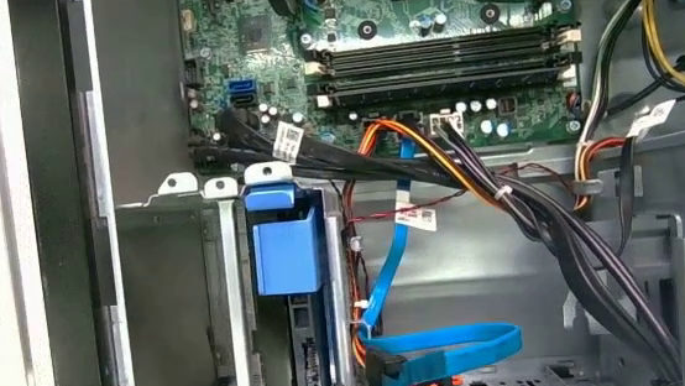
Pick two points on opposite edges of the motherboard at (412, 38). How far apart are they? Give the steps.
True size ≈ 24.0 cm
Edge pixels: (183, 38), (578, 38)
Size in the image = 578 - 183 = 395 px
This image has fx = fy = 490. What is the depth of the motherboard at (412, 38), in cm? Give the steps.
Distance = focal length · true size / size in the image = 490 · 24.0 / 395 = 29.8 cm
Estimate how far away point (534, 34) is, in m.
0.289
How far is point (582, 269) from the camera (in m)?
0.209
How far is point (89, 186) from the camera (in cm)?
17.4
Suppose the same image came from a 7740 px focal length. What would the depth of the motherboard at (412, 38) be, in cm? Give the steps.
Distance = focal length · true size / size in the image = 7740 · 24.0 / 395 = 470.3 cm
